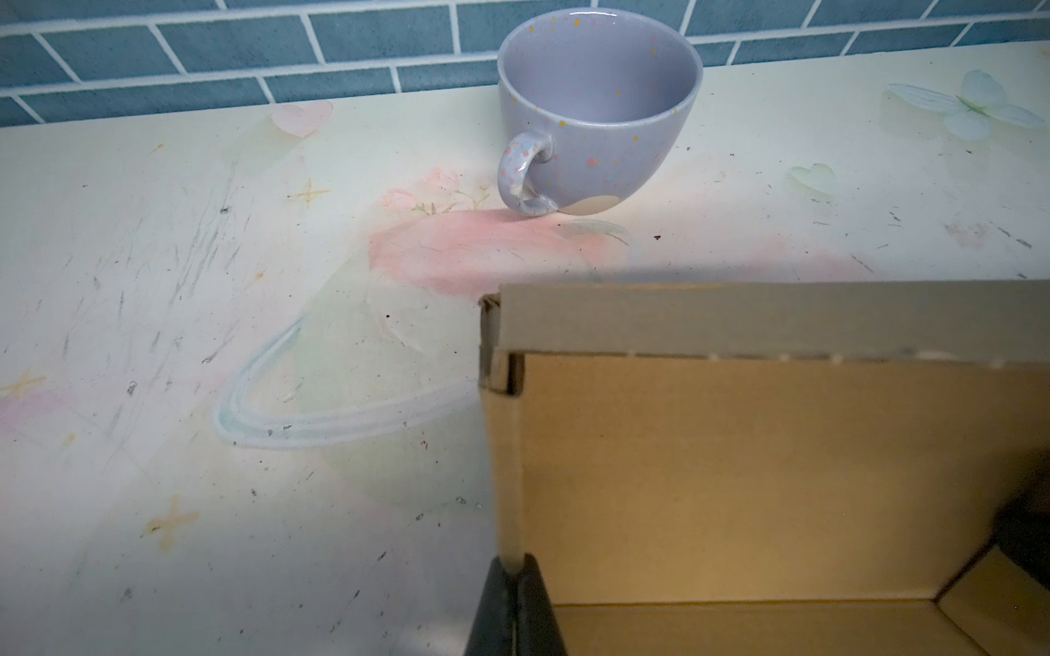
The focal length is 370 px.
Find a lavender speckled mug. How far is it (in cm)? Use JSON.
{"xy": [596, 108], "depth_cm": 27.9}
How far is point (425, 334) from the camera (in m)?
0.228
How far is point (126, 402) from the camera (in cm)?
21.2
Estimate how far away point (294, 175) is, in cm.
29.4
